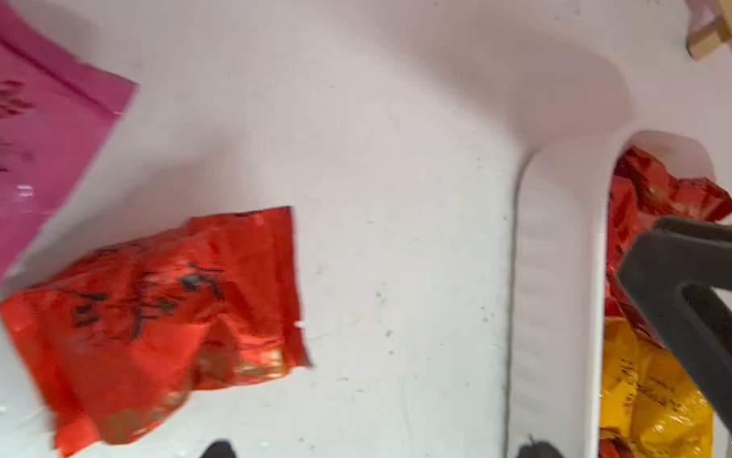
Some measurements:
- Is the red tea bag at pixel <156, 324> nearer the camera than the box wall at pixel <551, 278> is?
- Yes.
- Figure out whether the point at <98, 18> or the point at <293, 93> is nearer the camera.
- The point at <98, 18>.
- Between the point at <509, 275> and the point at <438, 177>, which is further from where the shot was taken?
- The point at <509, 275>.
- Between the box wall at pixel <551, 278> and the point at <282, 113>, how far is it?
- 7.1 inches.
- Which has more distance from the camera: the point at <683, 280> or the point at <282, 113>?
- The point at <282, 113>.
